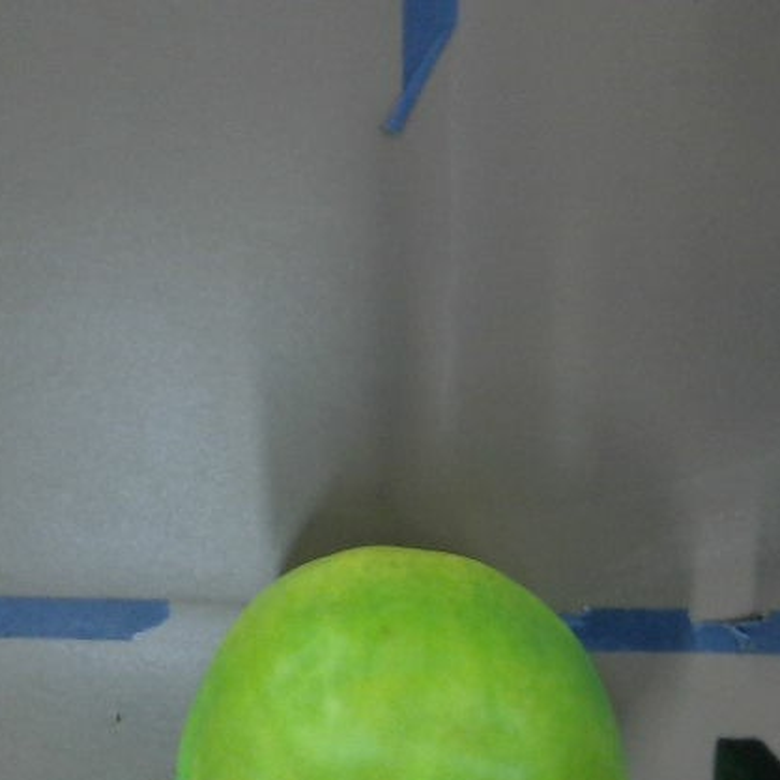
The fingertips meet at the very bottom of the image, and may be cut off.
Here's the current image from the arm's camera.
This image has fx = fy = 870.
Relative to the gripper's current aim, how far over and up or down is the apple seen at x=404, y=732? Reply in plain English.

0.008 m to the left and 0.021 m up.

